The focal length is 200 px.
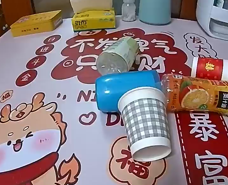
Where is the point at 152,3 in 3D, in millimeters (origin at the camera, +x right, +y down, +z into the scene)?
(116, -300, 586)

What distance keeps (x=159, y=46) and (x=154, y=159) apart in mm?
345

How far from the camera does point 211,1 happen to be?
19.69 inches

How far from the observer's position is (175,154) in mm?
264

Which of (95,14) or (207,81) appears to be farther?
(95,14)

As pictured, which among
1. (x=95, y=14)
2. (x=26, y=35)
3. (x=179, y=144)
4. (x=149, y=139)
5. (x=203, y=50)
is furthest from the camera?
(x=26, y=35)

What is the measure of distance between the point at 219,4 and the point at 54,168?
23.80 inches

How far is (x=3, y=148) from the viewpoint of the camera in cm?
28.7

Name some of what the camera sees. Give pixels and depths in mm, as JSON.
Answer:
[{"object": "tissue box", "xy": [94, 18], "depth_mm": 581}, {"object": "small jar", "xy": [128, 9], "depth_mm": 638}, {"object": "orange juice bottle", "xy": [201, 95], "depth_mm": 288}, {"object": "red cup", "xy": [211, 68], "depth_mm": 348}, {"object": "yellow tin", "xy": [36, 22], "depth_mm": 629}, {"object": "blue can", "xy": [127, 89], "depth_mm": 297}]

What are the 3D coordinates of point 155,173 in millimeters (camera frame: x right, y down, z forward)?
(56, 109, 243)

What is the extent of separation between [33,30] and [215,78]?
60.9 centimetres

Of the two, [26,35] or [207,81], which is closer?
[207,81]

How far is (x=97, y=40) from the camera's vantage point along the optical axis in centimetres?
54.7

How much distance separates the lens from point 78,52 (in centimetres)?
50.1

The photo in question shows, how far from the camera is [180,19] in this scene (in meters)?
0.699

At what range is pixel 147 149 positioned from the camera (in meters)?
0.240

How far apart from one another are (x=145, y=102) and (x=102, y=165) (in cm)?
10.5

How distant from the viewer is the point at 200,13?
23.40 inches
